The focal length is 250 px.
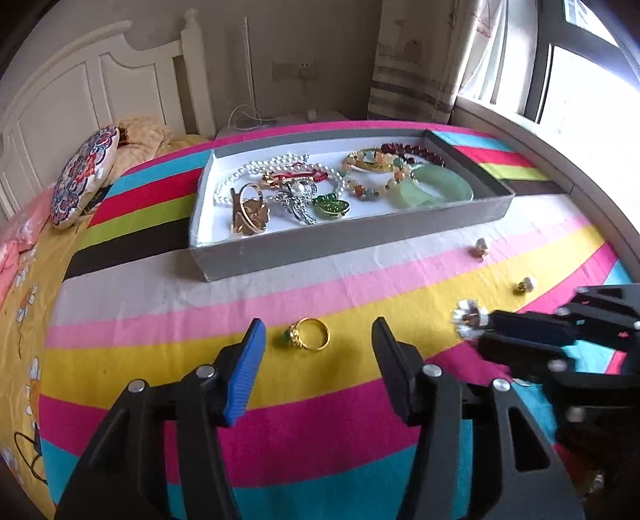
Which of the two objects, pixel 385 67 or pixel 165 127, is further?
pixel 165 127

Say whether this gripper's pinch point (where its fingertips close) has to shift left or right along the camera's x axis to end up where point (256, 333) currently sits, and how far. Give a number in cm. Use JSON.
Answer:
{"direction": "left", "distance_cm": 2.8}

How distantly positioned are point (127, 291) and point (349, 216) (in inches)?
7.78

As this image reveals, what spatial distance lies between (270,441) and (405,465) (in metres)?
0.069

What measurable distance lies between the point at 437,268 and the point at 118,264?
27.6 centimetres

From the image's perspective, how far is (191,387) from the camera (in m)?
0.065

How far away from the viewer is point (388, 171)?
0.253 m

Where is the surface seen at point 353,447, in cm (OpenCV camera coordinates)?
(1.7, 9.0, 9.6)

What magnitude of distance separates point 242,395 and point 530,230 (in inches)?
12.12

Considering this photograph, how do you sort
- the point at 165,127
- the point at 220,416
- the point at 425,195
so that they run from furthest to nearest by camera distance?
the point at 165,127 → the point at 425,195 → the point at 220,416

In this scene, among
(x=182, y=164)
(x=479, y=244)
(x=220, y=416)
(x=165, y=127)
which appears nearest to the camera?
(x=220, y=416)

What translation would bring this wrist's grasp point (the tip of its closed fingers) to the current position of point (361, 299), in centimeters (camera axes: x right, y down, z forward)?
(2.7, -1.2, 2.3)

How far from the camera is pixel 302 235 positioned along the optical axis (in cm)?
15.3

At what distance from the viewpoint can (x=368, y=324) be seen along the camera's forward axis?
5.58 inches

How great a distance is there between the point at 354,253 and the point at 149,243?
18.5 cm

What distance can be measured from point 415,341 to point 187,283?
0.523 feet

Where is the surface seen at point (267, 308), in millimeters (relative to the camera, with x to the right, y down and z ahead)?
(-32, 28, 150)

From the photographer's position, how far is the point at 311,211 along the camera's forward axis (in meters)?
0.208

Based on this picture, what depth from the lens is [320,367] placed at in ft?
0.411

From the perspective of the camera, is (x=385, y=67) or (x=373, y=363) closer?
(x=373, y=363)

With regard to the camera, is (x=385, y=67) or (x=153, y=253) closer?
(x=153, y=253)

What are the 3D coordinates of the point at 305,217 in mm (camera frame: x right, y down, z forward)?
(-11, -37, 196)

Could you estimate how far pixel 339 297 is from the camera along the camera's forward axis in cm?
15.5

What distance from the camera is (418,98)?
0.639m

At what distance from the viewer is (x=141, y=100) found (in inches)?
24.43

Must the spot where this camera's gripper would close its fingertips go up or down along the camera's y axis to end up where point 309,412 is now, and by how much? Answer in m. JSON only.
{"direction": "down", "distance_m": 0.041}

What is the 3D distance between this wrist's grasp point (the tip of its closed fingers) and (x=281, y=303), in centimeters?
3.3
